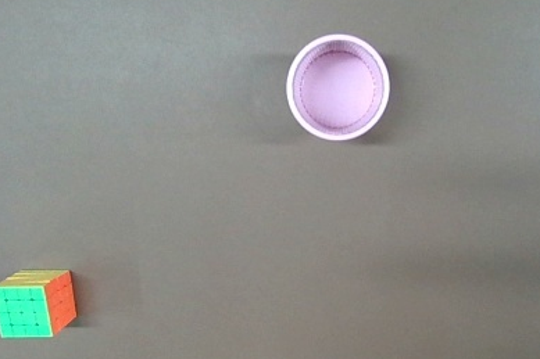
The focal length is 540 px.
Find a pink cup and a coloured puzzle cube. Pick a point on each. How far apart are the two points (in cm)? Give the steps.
Pink cup: at (339, 82), depth ≈ 55.5 cm
Coloured puzzle cube: at (34, 301), depth ≈ 57.7 cm
Offset in the image plane ≈ 40.0 cm
Depth offset = 57.7 - 55.5 = 2.2 cm
Total distance = √(offset in the image plane² + depth offset²) = √(40.0² + 2.2²) = 40.1 cm
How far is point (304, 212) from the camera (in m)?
0.601
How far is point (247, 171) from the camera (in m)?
0.590
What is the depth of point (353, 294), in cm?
62.5
